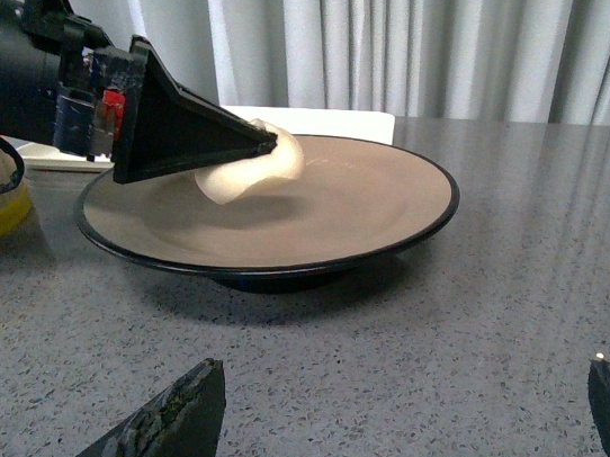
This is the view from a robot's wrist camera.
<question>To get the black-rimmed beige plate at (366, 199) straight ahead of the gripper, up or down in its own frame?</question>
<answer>For pointing at the black-rimmed beige plate at (366, 199), the required vertical shift in the gripper frame is down.</answer>
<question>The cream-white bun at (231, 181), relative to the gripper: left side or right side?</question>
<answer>Horizontally, the cream-white bun at (231, 181) is offset from the gripper to the left.</answer>
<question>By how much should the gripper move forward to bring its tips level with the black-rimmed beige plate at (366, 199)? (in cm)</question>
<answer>The forward offset of the black-rimmed beige plate at (366, 199) from the gripper's fingertips along the gripper's axis is 22.7 cm.</answer>
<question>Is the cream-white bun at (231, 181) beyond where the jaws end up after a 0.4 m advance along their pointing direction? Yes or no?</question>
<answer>no</answer>
